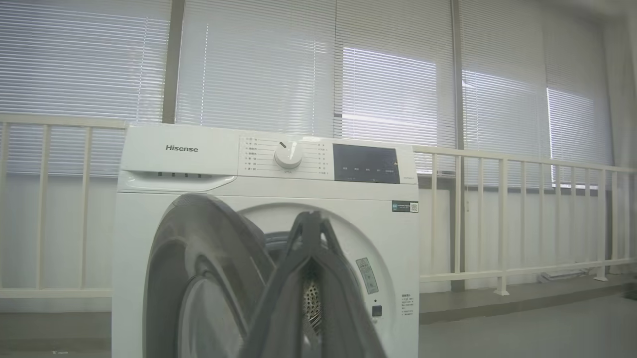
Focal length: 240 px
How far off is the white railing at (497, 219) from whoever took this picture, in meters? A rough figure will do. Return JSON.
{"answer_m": 1.4}
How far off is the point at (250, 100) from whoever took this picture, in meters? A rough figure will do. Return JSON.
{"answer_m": 1.3}
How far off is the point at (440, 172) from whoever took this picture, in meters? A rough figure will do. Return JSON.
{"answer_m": 1.3}
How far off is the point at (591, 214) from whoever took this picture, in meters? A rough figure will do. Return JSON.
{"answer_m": 1.4}
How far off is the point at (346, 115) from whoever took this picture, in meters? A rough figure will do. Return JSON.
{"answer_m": 1.4}
